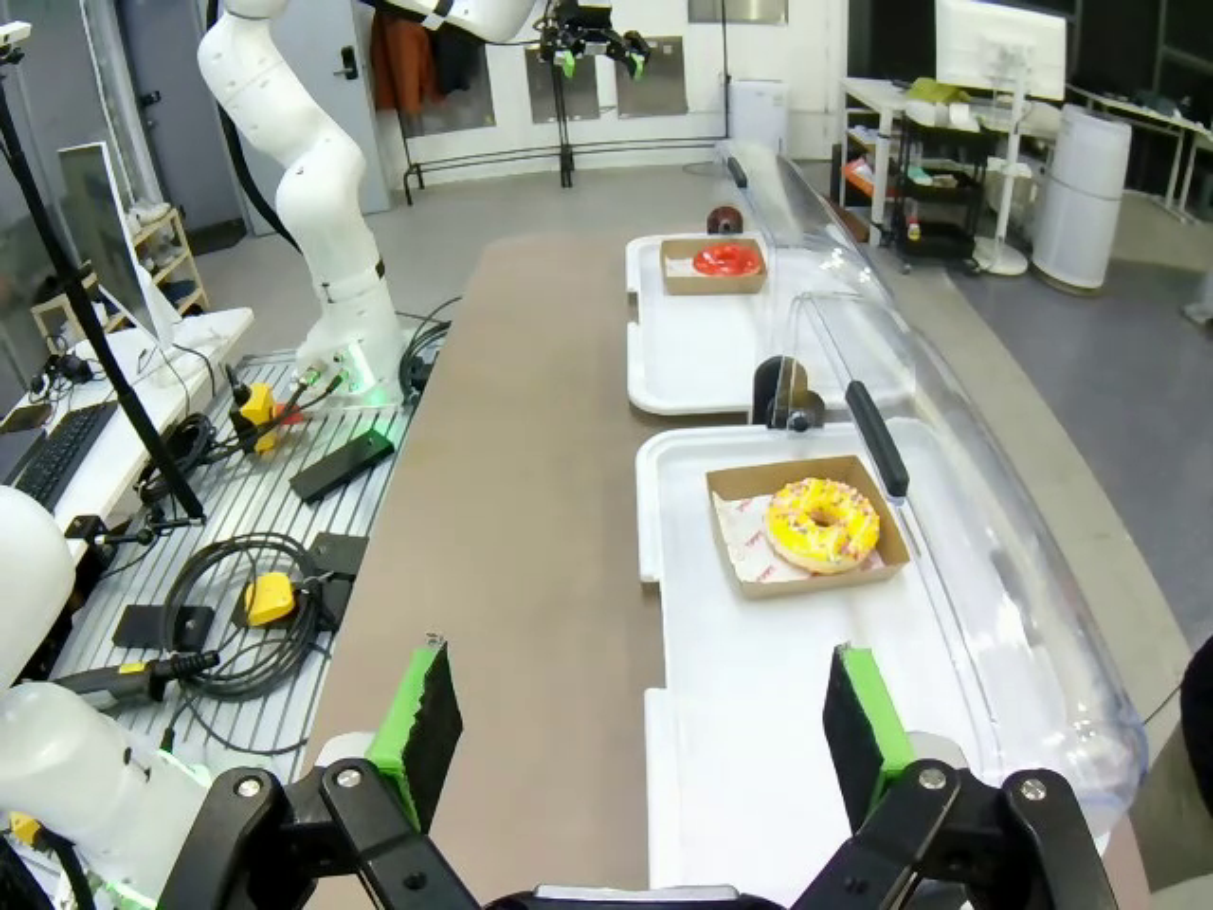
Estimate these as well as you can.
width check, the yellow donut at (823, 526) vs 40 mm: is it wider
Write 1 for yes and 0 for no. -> 1
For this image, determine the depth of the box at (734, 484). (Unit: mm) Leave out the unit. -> 597
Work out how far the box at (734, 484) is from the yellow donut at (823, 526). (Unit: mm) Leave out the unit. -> 91
